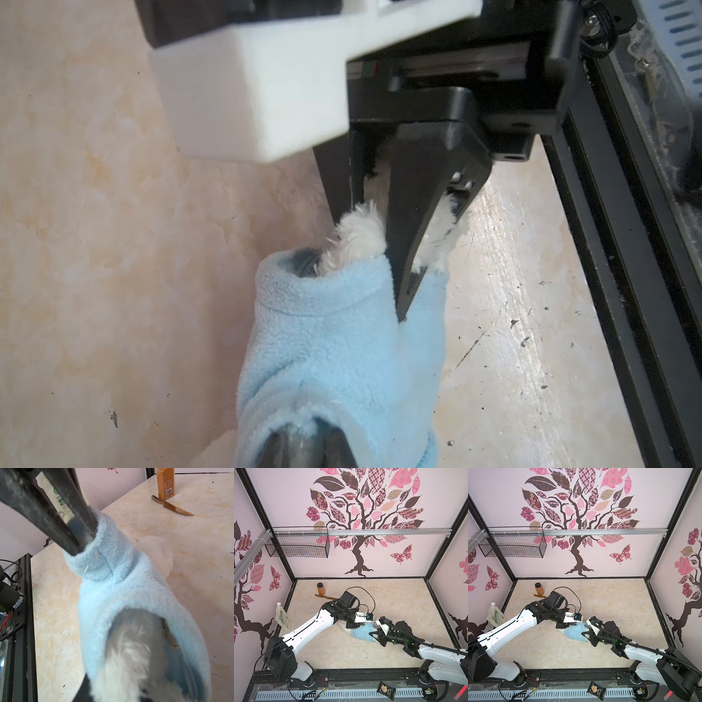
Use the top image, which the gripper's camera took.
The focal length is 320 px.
Prompt: The shirt located at x=337, y=341 left of the gripper?
Response: nope

Prompt: In the hand cam, gripper up or down to aim squarely at the shirt located at x=337, y=341?
Response: up

Prompt: How far should the end effector advance along its axis to be level with the shirt located at x=337, y=341? Report lengths in m. No need to be exact. Just the number.
Response: 0.03

